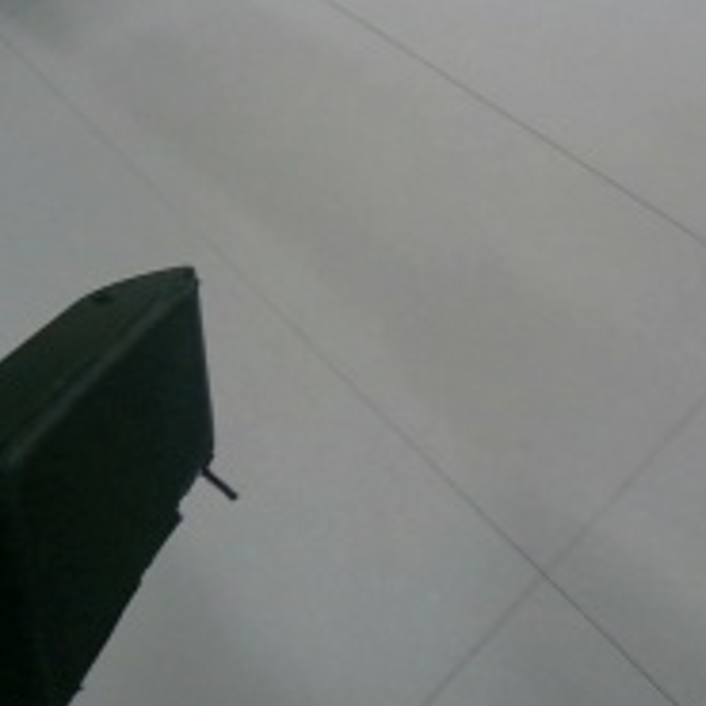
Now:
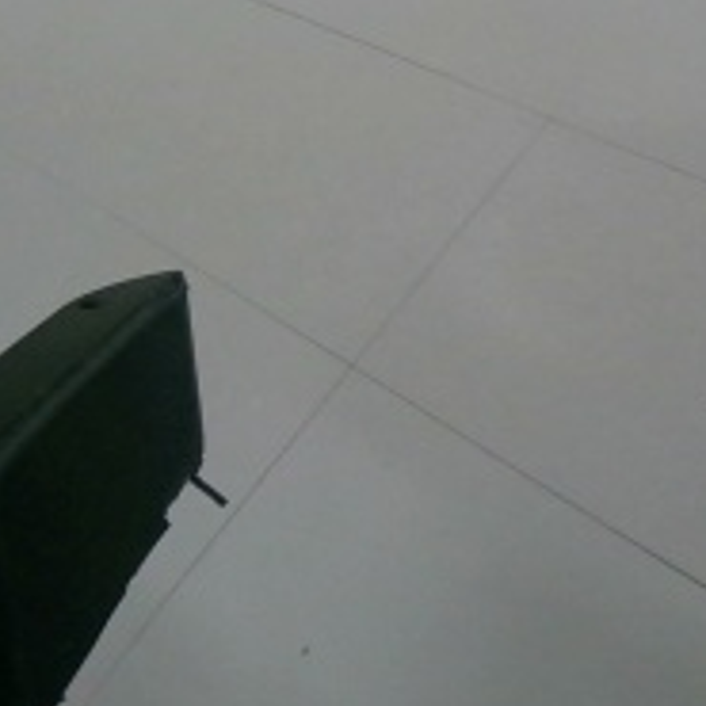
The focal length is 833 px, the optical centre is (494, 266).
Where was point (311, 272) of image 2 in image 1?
[496, 438]
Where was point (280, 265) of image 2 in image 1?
[463, 420]
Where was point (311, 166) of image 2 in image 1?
[506, 303]
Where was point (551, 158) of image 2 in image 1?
out of view
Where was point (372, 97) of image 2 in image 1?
[580, 229]
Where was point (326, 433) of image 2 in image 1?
[498, 646]
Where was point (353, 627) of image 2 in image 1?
out of view
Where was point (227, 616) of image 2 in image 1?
out of view
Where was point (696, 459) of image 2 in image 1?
out of view
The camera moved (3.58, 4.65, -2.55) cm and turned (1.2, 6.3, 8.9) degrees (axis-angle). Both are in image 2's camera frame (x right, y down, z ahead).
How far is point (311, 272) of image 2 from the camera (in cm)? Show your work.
In image 1: (496, 438)
Lens distortion: small
Without the rotation = (496, 438) rotated by (-1.2, -6.3, -8.9) degrees = (433, 462)
Disparity in y = 462 − 272 = 190 px
Pixels from centre = 462 − 266 = 196 px
Depth = (focal length × move down − pixels from centre × move ahead) / disparity = (833 × 4.65 − 196 × (-2.55)) / 190 = (3873.45 − (-499.8)) / 190 = 4373.25 / 190 = 23.0 cm
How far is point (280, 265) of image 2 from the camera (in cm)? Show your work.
In image 1: (463, 420)
Lens distortion: small
Without the rotation = (463, 420) rotated by (-1.2, -6.3, -8.9) degrees = (397, 450)
Disparity in y = 450 − 265 = 185 px
Pixels from centre = 450 − 266 = 184 px
Depth = (focal length × move down − pixels from centre × move ahead) / disparity = (833 × 4.65 − 184 × (-2.55)) / 185 = (3873.45 − (-469.2)) / 185 = 4342.65 / 185 = 23.5 cm
